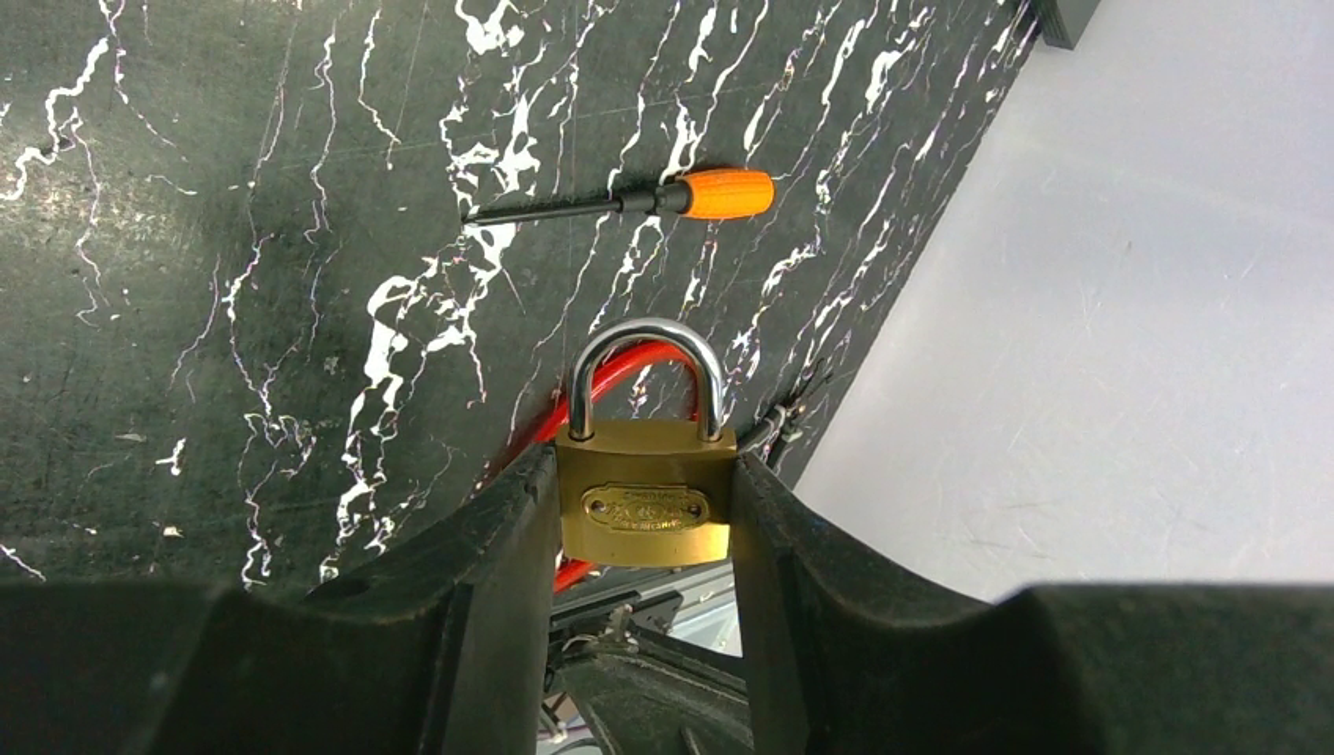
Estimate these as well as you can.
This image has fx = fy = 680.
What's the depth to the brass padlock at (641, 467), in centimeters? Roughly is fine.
13 cm
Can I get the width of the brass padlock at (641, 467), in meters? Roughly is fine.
0.04 m
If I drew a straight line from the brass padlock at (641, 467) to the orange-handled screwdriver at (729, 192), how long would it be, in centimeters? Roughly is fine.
26 cm
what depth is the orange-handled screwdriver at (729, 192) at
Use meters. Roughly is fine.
0.37 m
